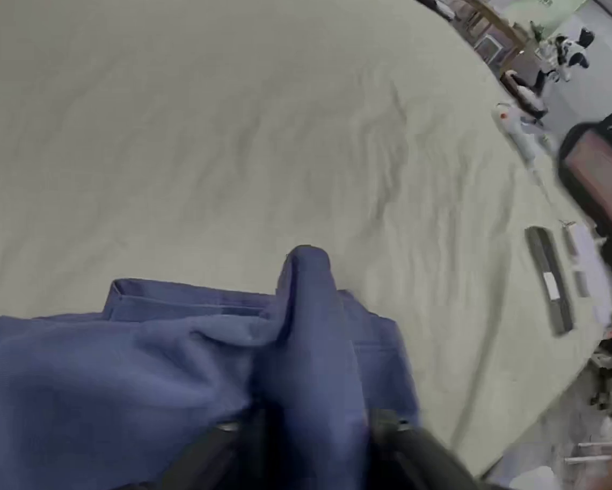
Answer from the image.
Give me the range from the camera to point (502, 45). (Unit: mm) The camera is 2830 mm from point (502, 45).
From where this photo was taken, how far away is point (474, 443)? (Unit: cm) Estimated at 19.5 cm.
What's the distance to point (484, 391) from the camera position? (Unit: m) Close to 0.221 m.
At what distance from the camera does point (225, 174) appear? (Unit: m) Depth: 0.203 m.
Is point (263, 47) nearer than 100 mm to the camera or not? no
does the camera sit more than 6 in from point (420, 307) yes
